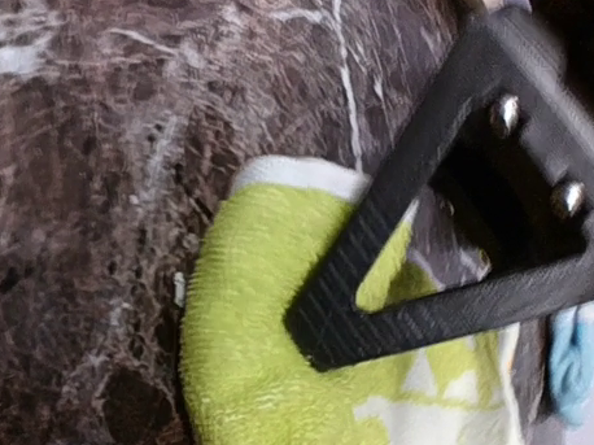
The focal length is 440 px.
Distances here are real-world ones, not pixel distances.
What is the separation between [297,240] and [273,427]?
0.127 feet

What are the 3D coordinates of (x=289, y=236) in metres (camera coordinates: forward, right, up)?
(0.093, -0.002, -0.003)

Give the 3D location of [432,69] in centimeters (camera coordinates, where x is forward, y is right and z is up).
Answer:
(24.8, 8.1, 9.1)

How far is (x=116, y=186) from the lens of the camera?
0.298 ft

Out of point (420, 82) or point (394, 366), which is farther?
point (420, 82)

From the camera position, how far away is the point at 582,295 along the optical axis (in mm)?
71

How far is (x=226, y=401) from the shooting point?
0.08 m

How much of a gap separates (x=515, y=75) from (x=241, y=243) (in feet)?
0.21

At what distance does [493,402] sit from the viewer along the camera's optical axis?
179mm

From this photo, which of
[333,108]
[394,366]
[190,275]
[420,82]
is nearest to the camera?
[190,275]

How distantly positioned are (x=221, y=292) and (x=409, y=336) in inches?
1.50

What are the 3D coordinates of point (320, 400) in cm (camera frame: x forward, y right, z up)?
(8.7, 0.5, -3.7)

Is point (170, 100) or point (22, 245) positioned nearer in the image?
point (22, 245)

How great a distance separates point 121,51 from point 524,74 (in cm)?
8.9

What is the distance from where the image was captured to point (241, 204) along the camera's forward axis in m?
0.10

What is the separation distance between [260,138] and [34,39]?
0.222 feet

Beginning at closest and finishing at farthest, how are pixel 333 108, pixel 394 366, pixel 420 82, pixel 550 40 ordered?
pixel 550 40 → pixel 394 366 → pixel 333 108 → pixel 420 82

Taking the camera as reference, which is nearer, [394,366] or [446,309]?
[446,309]

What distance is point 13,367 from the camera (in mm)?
67

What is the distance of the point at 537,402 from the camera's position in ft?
1.10

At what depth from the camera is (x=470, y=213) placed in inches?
5.16

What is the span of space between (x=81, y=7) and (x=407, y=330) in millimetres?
102

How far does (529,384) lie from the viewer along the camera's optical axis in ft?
1.03
